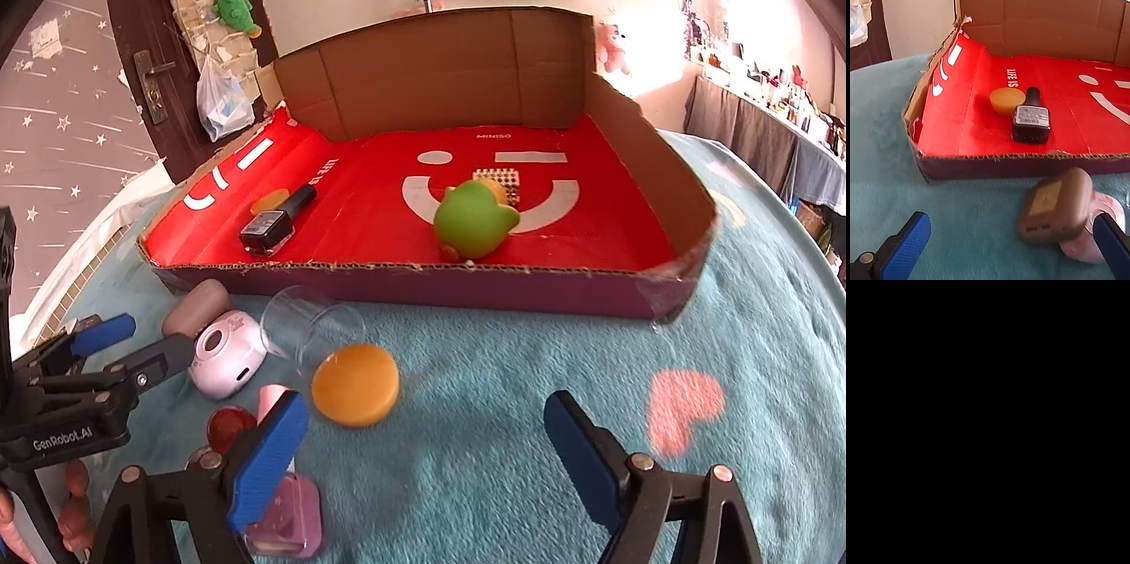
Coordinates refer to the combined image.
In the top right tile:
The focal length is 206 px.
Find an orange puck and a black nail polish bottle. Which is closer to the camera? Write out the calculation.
Orange puck: at (1006, 99), depth ≈ 20.7 cm
Black nail polish bottle: at (1032, 121), depth ≈ 17.9 cm
Depths: 17.9 < 20.7
Answer: black nail polish bottle
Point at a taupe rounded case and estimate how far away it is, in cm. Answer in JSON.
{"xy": [1054, 208], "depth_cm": 11.4}
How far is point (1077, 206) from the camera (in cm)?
10.7
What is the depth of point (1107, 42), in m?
0.304
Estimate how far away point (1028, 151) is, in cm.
18.2
